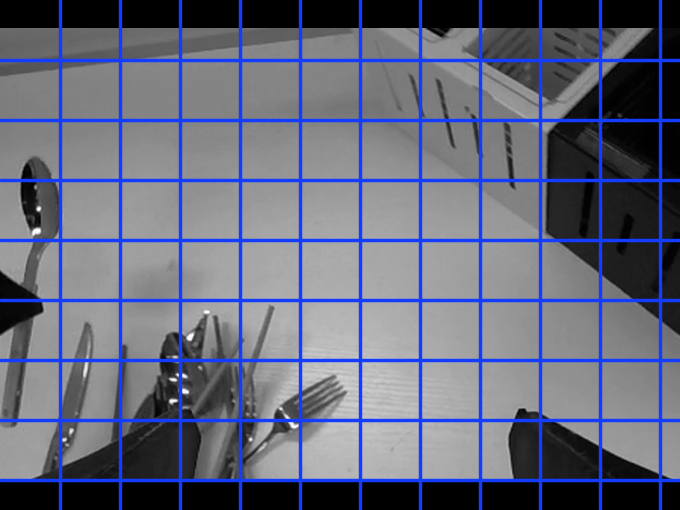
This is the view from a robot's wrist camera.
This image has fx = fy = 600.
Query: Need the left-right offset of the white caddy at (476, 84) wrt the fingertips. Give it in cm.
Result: 7.8 to the right
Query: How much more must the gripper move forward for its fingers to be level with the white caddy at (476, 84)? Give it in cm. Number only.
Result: 28.6
